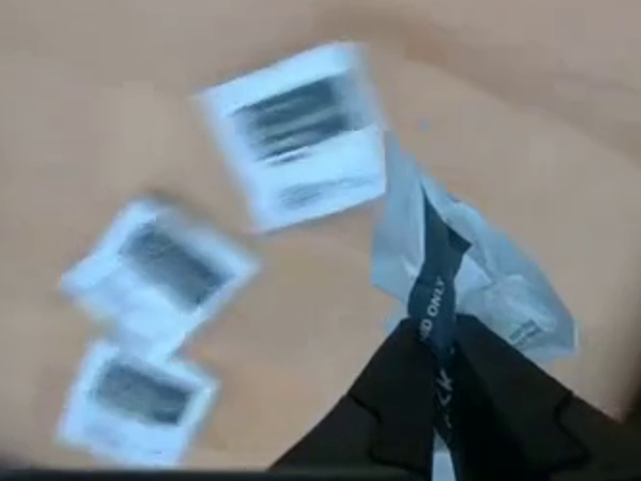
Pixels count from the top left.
| viewer distance to the point at [16, 141] (cm) | 22.8 |
| d(the point at [335, 266], the point at [101, 439]) (cm) | 12.6 |
| Euclidean distance the point at [409, 56] to the point at [114, 414] (cm) | 18.3 |
| line length the point at [245, 126] to the point at [16, 141] (cm) | 8.2 |
| the point at [114, 414] depth beyond the point at [586, 439] (cm) | 20.1 |
| the point at [101, 439] depth (cm) | 26.7 |
| estimated depth of the point at [335, 266] (cm) | 23.4 |
